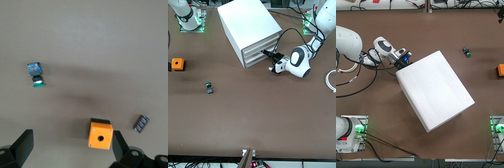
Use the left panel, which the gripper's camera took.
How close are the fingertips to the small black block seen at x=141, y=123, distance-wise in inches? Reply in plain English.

I'd put it at 15 in.

